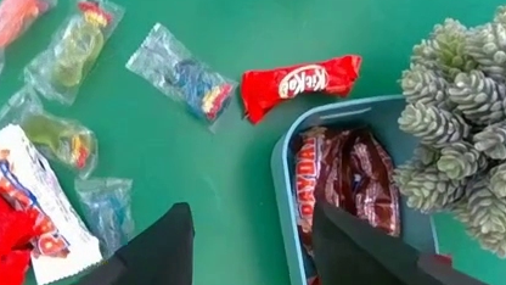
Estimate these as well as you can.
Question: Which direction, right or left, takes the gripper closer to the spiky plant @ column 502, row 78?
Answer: Right.

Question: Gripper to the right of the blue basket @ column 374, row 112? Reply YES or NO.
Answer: NO.

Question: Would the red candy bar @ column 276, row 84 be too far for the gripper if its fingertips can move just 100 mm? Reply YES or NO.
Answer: YES.

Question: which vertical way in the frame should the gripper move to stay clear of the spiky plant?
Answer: Down.

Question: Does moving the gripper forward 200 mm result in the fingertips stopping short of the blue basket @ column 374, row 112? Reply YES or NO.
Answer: NO.

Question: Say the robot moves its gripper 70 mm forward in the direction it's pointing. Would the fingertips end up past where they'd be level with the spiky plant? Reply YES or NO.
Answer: NO.

